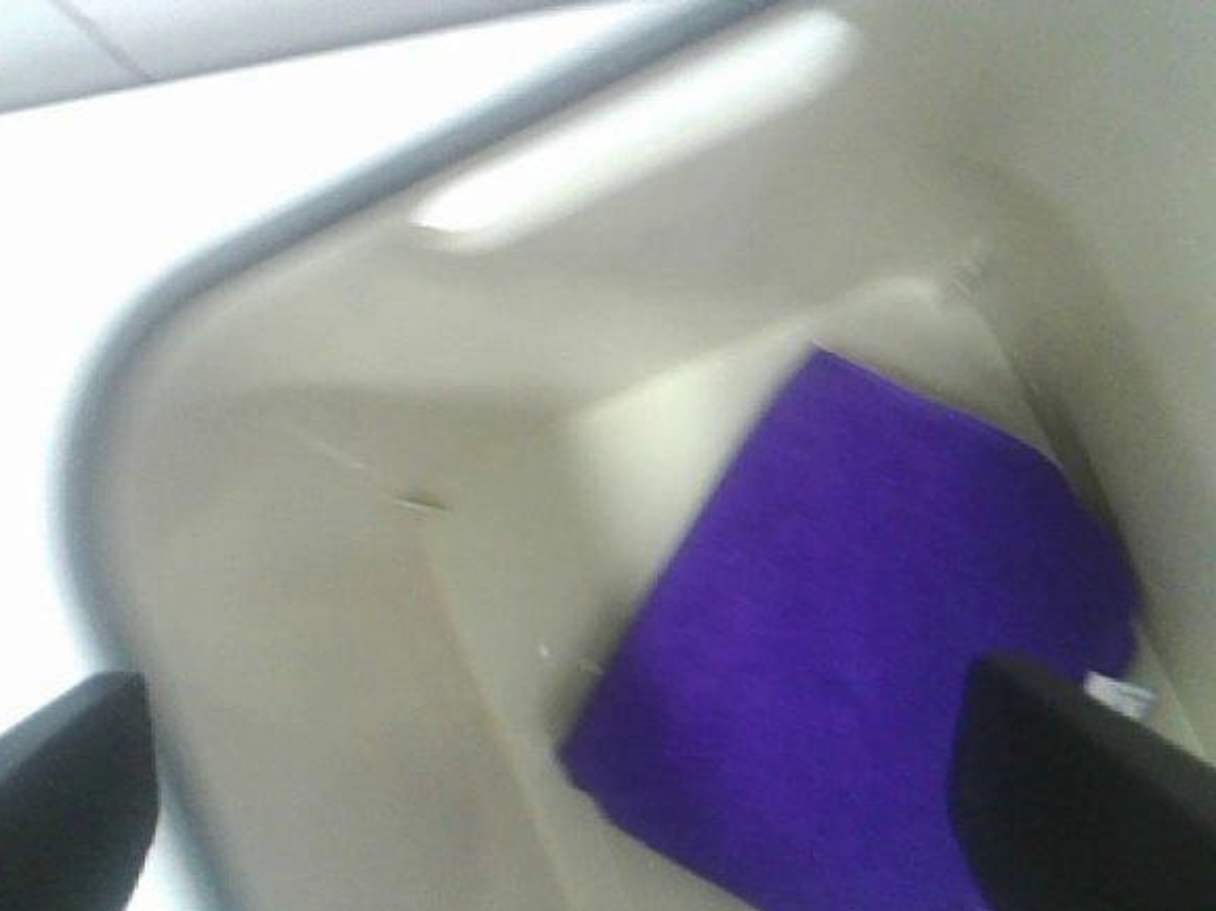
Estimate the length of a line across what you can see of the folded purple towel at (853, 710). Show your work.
True size ≈ 16.8 cm
Edges: (744, 900), (1012, 439)
Size in the image = √((1012 − 744)² + (900 − 439)²) = 533 px
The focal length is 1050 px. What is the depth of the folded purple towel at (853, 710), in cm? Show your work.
Distance from the camera = focal length × true size / size in the image = 1050 × 16.8 / 533 = 33.1 cm
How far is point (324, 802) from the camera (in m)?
0.236
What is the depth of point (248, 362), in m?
0.212
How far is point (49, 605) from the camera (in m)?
0.388
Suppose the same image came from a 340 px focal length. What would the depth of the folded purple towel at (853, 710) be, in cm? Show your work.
Distance from the camera = focal length × true size / size in the image = 340 × 16.8 / 533 = 10.7 cm
